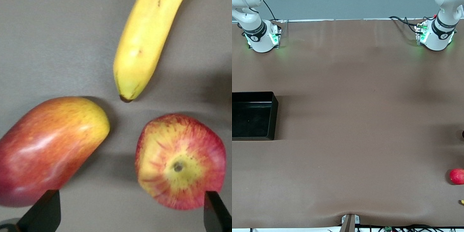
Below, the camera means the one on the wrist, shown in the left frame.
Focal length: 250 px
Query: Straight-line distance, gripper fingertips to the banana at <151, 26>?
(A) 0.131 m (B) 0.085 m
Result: (A)
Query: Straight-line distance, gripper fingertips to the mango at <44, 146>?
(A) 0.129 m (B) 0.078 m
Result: (B)
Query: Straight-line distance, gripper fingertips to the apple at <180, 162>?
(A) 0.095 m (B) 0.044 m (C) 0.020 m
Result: (B)
